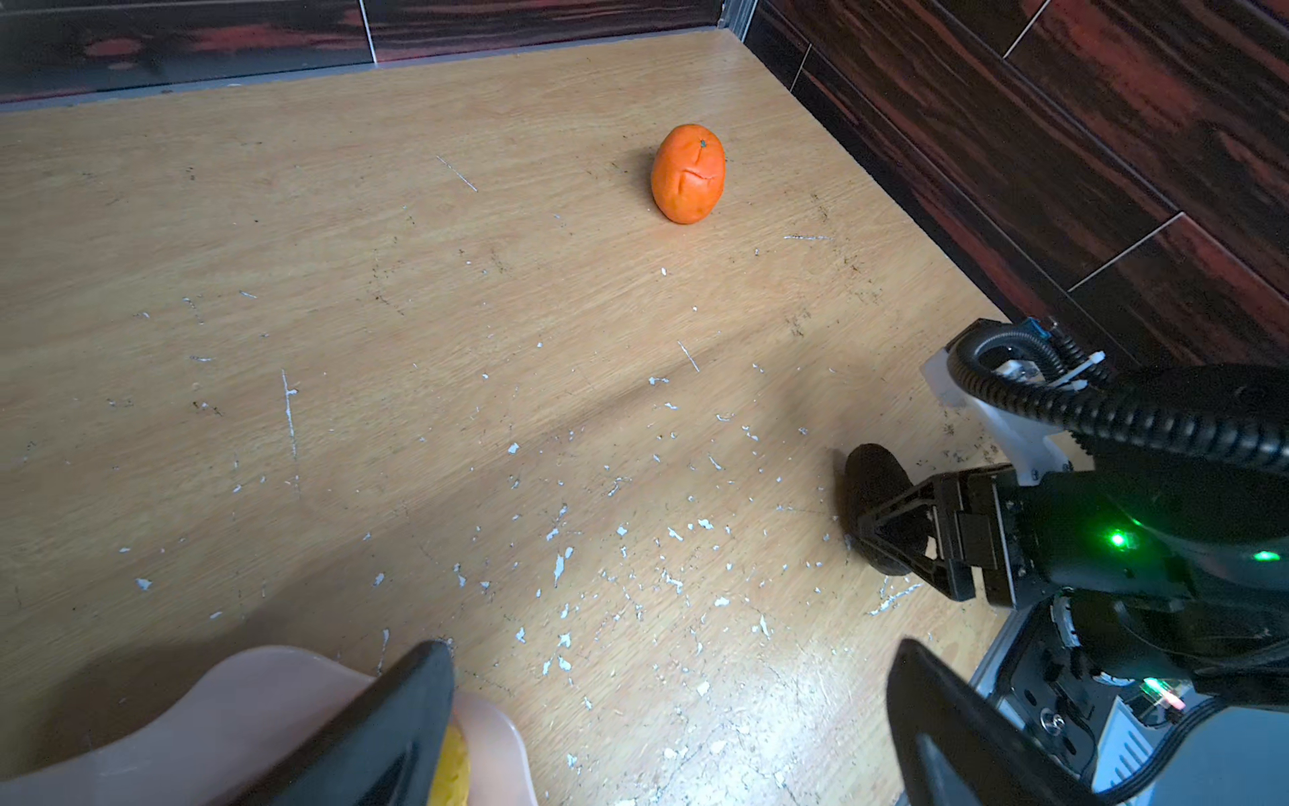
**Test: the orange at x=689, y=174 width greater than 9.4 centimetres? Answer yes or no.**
No

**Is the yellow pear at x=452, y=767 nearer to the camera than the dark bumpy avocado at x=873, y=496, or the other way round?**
yellow pear

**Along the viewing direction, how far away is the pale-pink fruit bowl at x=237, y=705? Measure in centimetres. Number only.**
17.7

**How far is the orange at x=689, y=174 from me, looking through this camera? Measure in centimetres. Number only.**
40.1

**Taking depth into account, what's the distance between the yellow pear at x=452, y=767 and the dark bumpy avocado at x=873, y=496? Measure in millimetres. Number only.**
296

